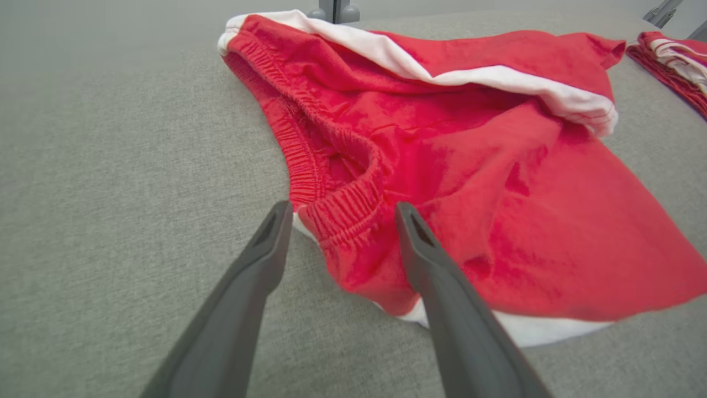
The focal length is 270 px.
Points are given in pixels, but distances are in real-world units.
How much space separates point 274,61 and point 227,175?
0.080 metres

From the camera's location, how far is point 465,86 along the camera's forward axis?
0.575ft

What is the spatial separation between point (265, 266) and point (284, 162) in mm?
101

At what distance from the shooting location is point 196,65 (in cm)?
22.0

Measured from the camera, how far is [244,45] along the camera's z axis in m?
0.169

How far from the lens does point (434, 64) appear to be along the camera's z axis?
184 millimetres

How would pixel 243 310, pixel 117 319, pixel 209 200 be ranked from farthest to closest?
pixel 209 200, pixel 117 319, pixel 243 310

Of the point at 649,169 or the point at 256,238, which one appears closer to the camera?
the point at 256,238

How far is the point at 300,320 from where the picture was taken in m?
0.124

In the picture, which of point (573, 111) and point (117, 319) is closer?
point (117, 319)

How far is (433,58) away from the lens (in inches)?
7.42

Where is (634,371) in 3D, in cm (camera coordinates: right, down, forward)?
(14.4, 9.1, 12.6)

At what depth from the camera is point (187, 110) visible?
0.614ft

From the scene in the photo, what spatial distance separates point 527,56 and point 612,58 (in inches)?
3.82

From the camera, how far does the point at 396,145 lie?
161 millimetres

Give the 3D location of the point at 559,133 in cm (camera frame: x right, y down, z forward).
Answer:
(12.8, -3.7, 16.1)

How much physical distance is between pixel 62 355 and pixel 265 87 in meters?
0.176

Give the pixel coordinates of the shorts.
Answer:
(497, 193)
